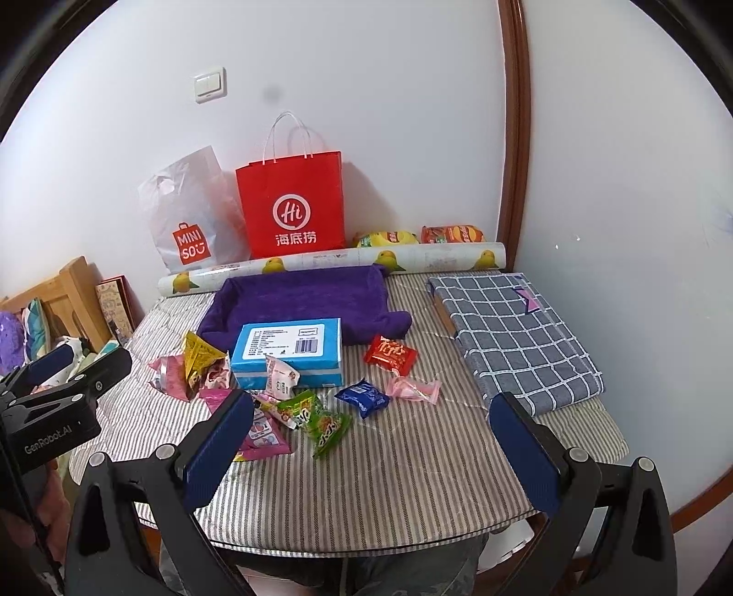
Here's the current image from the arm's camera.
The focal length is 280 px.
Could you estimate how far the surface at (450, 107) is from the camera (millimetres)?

568 millimetres

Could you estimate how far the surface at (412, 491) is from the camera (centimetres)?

26.5 centimetres

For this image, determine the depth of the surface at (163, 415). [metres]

0.326 metres

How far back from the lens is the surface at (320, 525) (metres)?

0.232 metres

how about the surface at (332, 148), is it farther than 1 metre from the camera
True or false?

false

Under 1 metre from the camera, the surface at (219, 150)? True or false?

true

